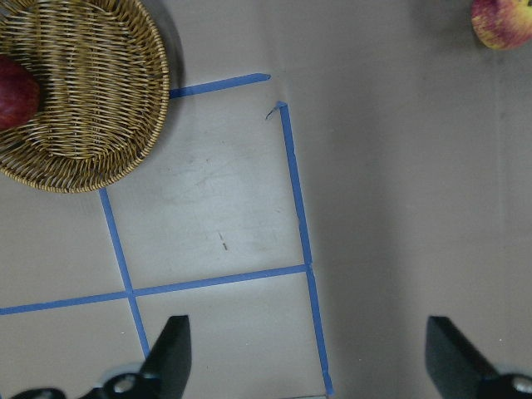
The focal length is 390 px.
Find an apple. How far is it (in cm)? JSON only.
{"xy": [19, 86], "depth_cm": 39.5}
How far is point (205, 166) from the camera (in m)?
0.461
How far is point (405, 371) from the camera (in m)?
0.512
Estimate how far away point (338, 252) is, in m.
0.478
